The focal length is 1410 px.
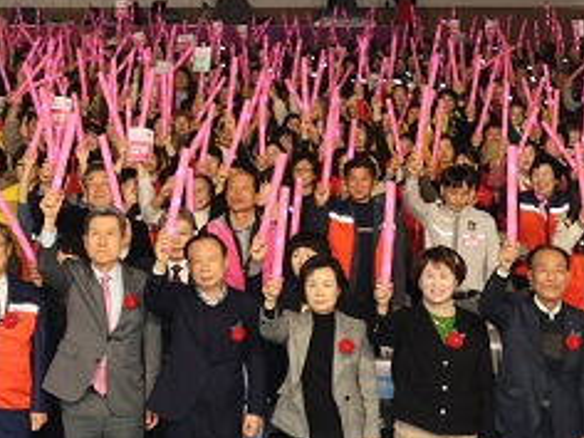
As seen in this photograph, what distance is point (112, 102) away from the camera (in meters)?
7.82

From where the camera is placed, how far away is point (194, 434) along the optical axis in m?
5.76

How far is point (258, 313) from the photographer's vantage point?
19.1 feet

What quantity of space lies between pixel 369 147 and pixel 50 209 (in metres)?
3.78

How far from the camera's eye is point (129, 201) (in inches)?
285

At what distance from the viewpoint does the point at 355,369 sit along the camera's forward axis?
5697mm

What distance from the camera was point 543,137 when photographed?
32.3 ft

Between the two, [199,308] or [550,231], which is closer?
[199,308]

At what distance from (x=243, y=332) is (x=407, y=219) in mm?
2581

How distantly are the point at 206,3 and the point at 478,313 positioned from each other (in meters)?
15.6

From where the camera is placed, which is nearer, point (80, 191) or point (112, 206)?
point (112, 206)

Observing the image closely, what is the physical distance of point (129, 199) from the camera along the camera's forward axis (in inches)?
285

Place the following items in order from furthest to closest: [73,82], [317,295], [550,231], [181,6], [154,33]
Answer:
[181,6]
[154,33]
[73,82]
[550,231]
[317,295]

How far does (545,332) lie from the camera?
585 centimetres

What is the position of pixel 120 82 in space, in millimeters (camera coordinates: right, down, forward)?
(-1581, -1253, 12864)

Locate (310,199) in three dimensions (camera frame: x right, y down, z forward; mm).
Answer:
(97, -110, 7754)

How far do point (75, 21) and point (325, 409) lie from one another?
1546 centimetres

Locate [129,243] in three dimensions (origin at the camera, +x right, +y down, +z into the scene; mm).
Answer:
(-737, 114, 6394)

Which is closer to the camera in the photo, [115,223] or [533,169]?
[115,223]

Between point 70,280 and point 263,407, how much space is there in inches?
37.0

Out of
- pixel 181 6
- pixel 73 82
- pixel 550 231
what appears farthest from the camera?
pixel 181 6

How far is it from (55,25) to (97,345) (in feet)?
42.1

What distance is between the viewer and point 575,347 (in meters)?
5.82
